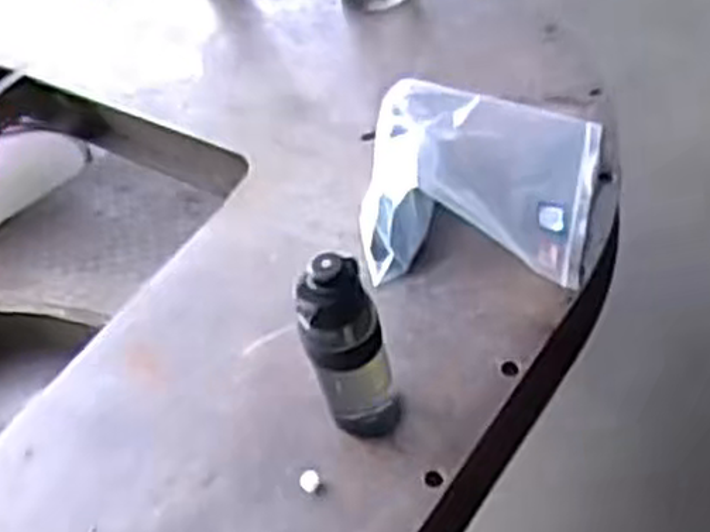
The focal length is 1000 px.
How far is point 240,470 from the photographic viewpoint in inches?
42.11

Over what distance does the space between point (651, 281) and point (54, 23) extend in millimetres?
1126

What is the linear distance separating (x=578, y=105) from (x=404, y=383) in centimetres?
45.7

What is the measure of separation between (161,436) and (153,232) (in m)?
0.99

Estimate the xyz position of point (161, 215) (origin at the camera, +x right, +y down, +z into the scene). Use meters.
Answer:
(-0.399, -0.100, 2.129)

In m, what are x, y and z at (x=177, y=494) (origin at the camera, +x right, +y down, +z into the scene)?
(-0.189, 0.247, 1.061)

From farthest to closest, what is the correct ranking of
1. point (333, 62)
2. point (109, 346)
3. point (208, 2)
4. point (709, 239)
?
1. point (709, 239)
2. point (208, 2)
3. point (333, 62)
4. point (109, 346)

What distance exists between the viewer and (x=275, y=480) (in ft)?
3.45

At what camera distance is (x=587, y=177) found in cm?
122.0

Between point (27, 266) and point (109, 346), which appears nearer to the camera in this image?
point (109, 346)

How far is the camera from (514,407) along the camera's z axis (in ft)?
3.59

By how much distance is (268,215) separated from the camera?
1.28m

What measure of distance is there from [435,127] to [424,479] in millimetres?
446

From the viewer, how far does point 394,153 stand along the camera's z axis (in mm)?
1197

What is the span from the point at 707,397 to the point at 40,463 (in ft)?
4.02

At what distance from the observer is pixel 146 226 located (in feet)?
6.82

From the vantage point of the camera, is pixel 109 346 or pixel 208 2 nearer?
pixel 109 346

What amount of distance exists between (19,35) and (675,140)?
116.0 centimetres

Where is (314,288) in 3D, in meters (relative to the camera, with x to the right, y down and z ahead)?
(-0.036, 0.022, 0.915)

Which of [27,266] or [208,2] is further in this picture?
[27,266]

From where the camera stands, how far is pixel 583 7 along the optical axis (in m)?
2.11

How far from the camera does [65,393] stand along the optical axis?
1.16 m

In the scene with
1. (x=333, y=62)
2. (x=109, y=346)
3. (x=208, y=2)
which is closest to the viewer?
(x=109, y=346)
